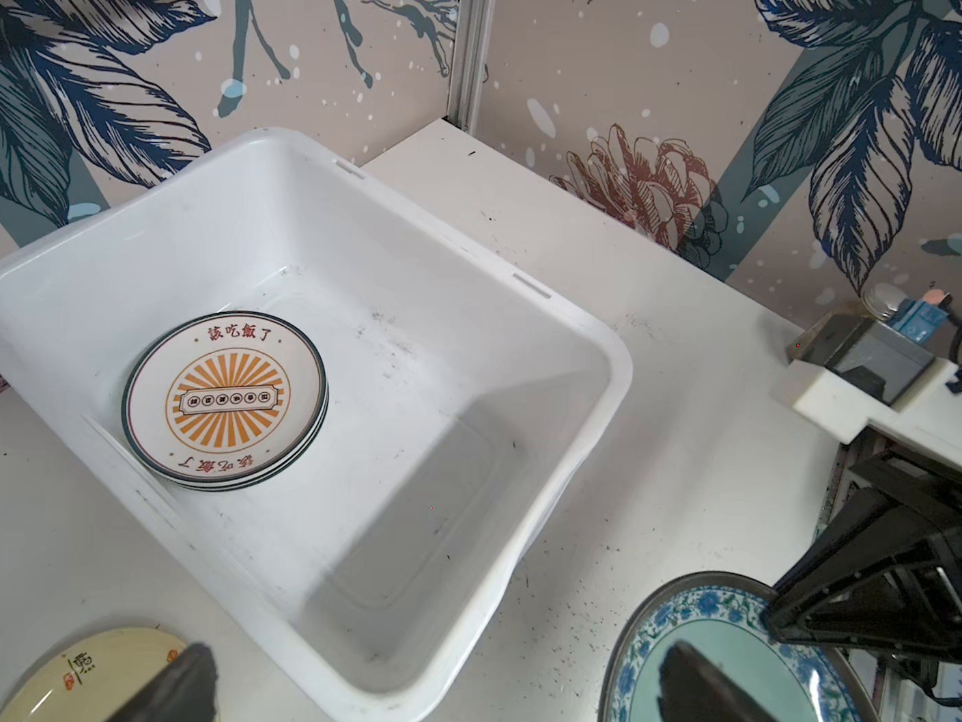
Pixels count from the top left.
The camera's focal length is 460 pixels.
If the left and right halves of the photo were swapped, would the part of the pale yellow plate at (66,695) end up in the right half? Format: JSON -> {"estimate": "yes"}
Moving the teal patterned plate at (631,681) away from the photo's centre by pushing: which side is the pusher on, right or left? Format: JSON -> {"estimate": "left"}
